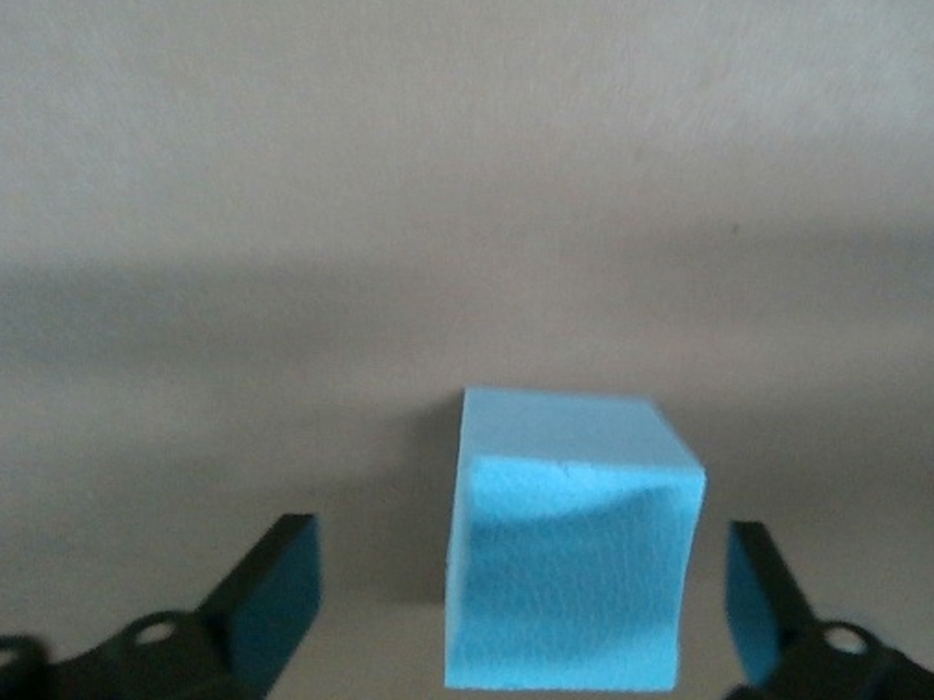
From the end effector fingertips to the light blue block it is 3 centimeters.
